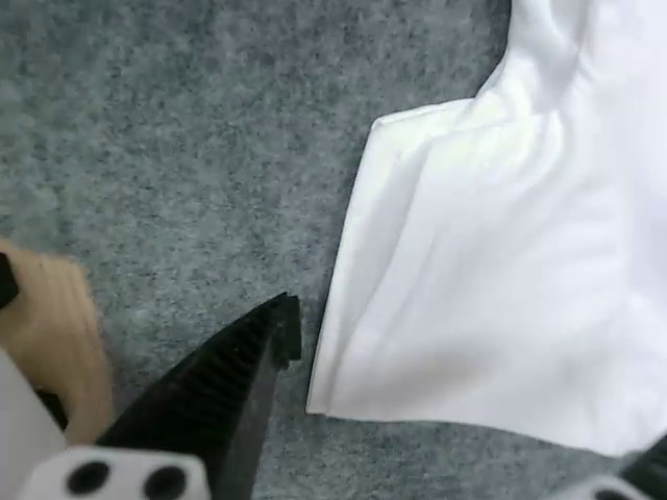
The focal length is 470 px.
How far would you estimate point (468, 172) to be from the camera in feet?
0.465

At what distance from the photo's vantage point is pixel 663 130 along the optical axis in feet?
0.477

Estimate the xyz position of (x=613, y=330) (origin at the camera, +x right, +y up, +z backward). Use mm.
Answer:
(106, -32, -176)

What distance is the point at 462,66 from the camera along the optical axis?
129 millimetres

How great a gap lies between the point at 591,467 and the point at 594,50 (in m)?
0.174

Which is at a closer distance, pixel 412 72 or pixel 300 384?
pixel 412 72

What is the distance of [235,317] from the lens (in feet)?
0.496

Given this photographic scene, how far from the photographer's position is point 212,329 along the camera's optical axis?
0.498 feet

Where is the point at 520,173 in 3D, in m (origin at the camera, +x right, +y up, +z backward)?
(0.059, 0.021, -0.144)

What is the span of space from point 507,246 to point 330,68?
0.080 meters

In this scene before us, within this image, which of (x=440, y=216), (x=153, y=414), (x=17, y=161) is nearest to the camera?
(x=153, y=414)

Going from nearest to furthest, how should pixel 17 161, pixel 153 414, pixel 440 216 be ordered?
pixel 153 414, pixel 17 161, pixel 440 216

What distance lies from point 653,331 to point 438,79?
131mm

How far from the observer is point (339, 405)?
172 millimetres

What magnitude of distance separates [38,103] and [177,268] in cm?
5.6

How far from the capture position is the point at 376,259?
0.490ft

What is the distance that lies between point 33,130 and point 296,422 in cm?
12.4

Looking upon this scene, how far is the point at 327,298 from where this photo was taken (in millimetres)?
153

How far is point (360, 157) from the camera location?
0.136 metres

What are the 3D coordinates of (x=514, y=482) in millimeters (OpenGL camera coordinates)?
(80, -103, -203)

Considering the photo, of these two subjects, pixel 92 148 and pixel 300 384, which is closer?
pixel 92 148

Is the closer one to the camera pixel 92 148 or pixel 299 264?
pixel 92 148

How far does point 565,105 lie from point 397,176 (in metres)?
0.052
